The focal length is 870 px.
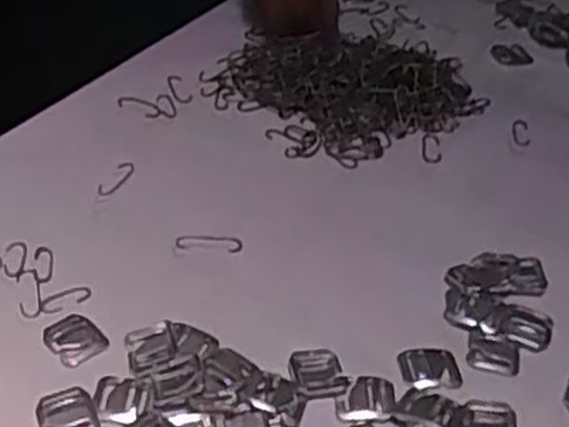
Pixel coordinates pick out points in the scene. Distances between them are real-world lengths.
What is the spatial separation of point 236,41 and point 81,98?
0.557 feet

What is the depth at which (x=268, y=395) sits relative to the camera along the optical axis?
502 mm

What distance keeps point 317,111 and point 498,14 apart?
0.279 meters

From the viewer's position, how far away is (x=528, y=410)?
52.1cm

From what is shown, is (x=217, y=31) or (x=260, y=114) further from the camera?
(x=217, y=31)

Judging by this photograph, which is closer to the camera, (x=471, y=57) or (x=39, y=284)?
(x=39, y=284)

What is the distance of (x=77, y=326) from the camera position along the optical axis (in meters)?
0.531

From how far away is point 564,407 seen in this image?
525mm

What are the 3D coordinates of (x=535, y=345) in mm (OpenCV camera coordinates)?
(156, 82, 560)

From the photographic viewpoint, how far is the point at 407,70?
76.2 cm

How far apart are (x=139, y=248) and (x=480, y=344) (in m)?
0.231

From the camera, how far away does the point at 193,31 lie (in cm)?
85.7

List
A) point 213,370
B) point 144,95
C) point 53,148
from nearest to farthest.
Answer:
point 213,370
point 53,148
point 144,95

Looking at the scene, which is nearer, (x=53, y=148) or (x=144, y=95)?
(x=53, y=148)

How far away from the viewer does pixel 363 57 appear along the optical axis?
0.793 m

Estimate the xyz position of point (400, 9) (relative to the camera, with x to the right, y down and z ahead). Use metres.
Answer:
(0.119, -0.210, 0.902)

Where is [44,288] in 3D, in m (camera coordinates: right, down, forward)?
(-0.154, 0.048, 0.554)

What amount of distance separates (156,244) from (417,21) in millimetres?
413

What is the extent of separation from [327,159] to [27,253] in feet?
0.817

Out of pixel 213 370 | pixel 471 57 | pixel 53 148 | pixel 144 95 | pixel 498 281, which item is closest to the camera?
pixel 213 370

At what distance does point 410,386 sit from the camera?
52.4 centimetres

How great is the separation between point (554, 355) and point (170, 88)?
0.387m

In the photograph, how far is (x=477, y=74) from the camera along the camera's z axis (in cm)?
79.8
